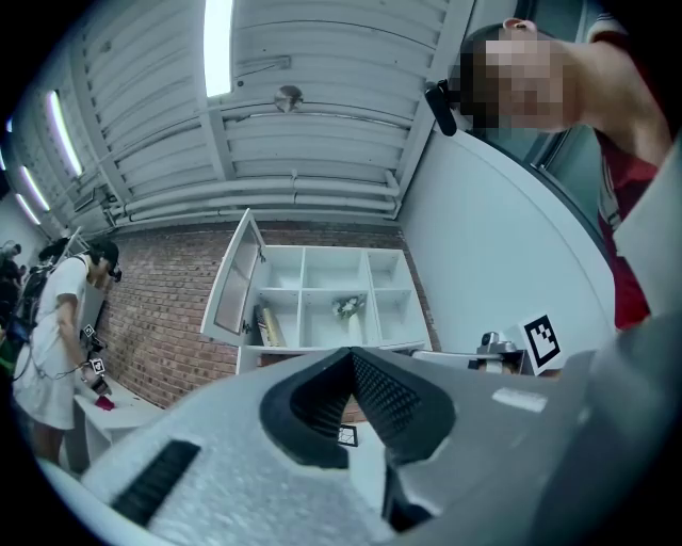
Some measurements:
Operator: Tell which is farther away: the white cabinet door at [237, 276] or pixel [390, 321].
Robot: My answer is pixel [390, 321].
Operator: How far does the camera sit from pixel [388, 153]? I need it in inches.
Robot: I'd estimate 54.1 in.
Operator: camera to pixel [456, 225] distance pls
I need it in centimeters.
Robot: I'd estimate 97.1 cm.
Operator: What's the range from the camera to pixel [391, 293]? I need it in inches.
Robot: The camera is 38.5 in from pixel [391, 293].
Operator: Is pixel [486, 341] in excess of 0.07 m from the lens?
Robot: Yes
